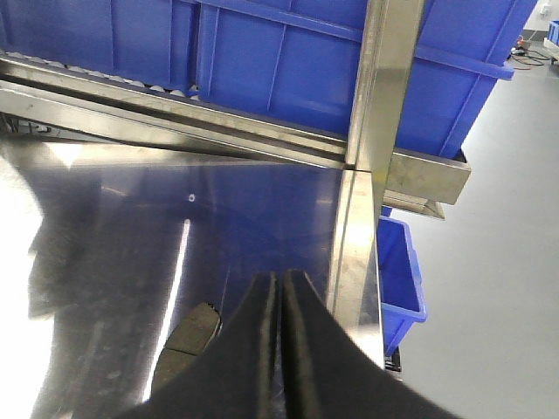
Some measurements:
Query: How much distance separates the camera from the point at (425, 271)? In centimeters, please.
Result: 166.8 centimeters or so.
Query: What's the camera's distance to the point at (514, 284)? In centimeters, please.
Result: Around 161.8 centimeters.
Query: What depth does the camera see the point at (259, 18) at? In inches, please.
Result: Roughly 24.4 inches from the viewpoint.
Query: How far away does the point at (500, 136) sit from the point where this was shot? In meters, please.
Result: Depth: 2.644 meters.
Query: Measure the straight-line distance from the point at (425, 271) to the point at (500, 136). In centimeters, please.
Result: 141.1 centimeters
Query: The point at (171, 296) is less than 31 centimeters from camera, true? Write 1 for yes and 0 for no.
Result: 0
